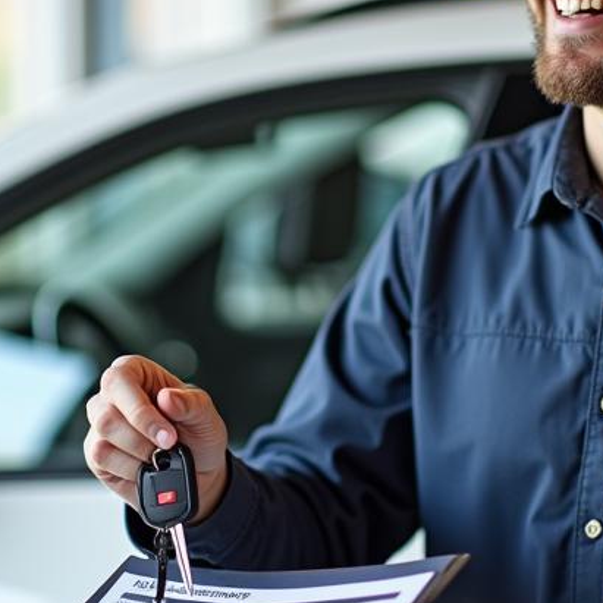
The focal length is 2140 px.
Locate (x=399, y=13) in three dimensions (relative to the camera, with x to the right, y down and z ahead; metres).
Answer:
(0.13, -0.37, 2.76)

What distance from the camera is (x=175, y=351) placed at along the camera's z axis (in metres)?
3.84

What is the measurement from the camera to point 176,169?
394 cm

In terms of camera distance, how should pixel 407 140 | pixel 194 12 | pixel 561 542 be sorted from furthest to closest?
pixel 194 12, pixel 407 140, pixel 561 542

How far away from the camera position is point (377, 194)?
3.98 m

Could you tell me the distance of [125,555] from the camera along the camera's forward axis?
8.93 ft

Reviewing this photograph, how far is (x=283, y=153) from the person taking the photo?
3842 millimetres

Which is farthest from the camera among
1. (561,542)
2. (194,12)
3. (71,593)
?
(194,12)

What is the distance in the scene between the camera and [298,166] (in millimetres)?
3847

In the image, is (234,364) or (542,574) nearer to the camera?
(542,574)

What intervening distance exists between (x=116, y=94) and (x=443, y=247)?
3.00 feet

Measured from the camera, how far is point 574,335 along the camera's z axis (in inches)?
72.9

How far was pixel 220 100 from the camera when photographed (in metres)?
2.74

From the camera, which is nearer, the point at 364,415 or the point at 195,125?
the point at 364,415

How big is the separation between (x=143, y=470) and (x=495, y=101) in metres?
0.96

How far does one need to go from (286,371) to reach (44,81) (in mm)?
8027

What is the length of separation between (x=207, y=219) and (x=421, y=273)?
82.2 inches

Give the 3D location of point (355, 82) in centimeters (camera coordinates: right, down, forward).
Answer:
(7, -28, 270)

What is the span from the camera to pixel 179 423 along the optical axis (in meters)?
1.83

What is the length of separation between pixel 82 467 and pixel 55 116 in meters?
0.46

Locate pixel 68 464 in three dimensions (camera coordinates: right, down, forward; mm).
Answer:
(-305, 213, 2816)

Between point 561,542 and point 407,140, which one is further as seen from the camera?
point 407,140

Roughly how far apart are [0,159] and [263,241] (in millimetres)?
1480
